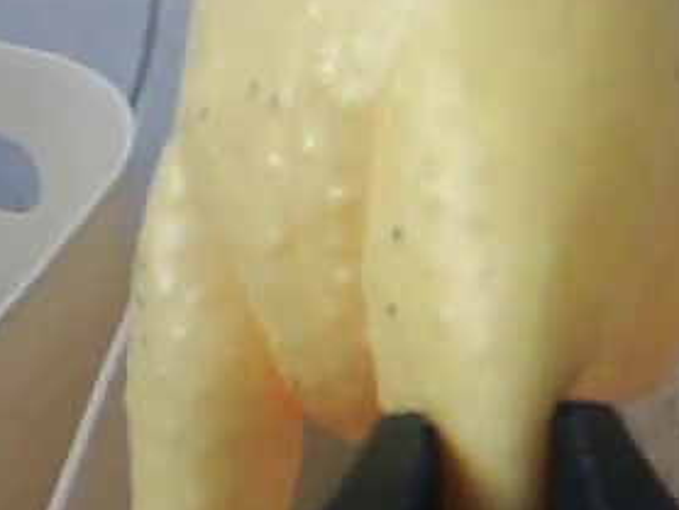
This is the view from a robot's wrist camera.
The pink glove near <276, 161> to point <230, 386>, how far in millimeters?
I can't tell, because I don't see any pink glove.
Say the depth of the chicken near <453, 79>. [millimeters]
122 millimeters.
